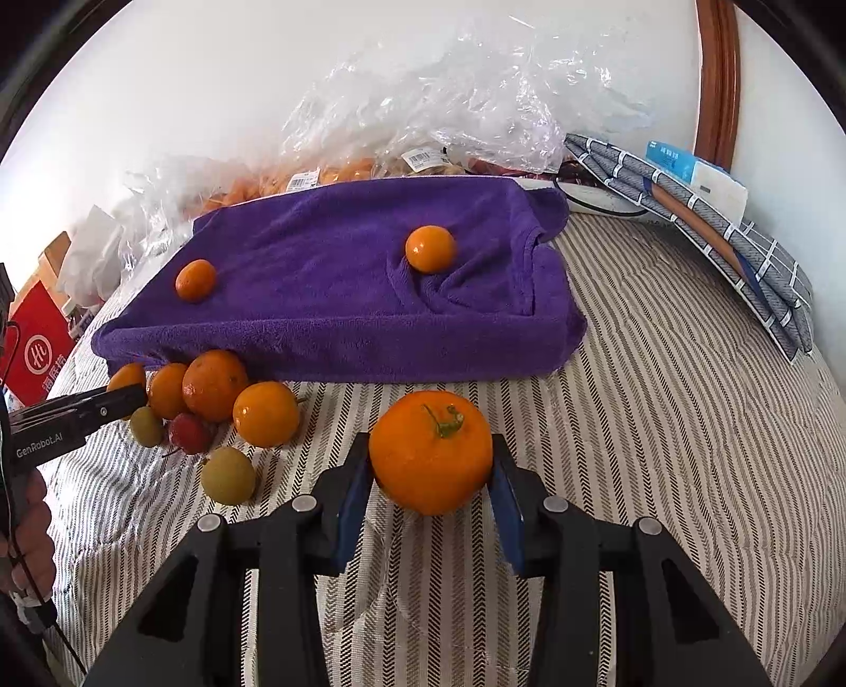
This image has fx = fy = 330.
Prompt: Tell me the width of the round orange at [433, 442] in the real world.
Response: 0.041 m

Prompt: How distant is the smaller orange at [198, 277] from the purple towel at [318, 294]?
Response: 0.122 m

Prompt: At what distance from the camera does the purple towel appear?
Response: 0.217 m

